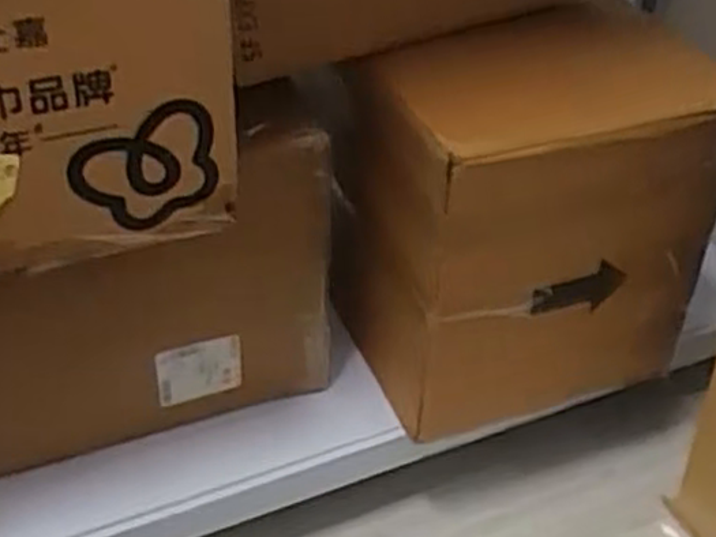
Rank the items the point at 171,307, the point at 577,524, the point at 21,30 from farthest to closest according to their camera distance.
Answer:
1. the point at 577,524
2. the point at 171,307
3. the point at 21,30

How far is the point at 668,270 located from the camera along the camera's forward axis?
930mm

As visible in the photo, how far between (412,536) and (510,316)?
12.64 inches

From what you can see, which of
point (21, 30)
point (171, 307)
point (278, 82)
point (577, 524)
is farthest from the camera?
point (577, 524)

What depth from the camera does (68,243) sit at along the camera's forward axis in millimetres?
708

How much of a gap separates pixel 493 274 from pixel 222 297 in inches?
10.38

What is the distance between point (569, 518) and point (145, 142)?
2.270 feet

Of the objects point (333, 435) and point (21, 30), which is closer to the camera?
point (21, 30)

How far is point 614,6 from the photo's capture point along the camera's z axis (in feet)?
3.137

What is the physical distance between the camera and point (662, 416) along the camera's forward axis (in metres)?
1.212

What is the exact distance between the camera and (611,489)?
1.148 meters

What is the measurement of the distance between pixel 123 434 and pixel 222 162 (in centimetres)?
38.9

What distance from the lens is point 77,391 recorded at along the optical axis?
37.99 inches

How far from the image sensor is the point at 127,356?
37.74 inches

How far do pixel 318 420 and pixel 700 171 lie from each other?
1.495 ft

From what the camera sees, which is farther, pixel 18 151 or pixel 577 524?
pixel 577 524

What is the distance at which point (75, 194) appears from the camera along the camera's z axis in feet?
2.262

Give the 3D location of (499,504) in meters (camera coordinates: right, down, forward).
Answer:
(0.166, 0.276, 1.126)

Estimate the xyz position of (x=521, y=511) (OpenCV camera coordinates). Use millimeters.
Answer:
(191, 283, 1121)

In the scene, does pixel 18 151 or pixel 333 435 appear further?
pixel 333 435

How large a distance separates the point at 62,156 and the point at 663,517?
2.583 feet

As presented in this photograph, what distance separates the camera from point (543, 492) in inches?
45.06

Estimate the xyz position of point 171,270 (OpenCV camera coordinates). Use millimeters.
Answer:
(-174, 2, 922)
